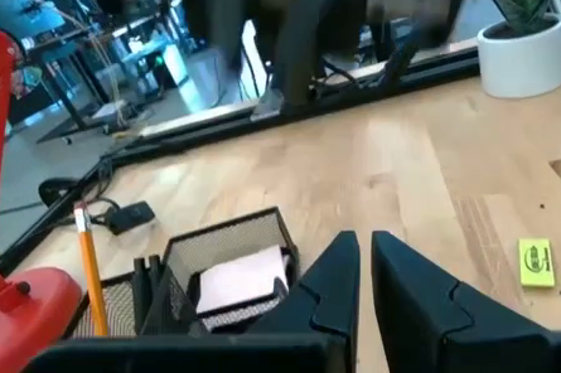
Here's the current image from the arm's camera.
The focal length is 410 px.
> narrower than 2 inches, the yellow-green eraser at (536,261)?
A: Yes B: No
A
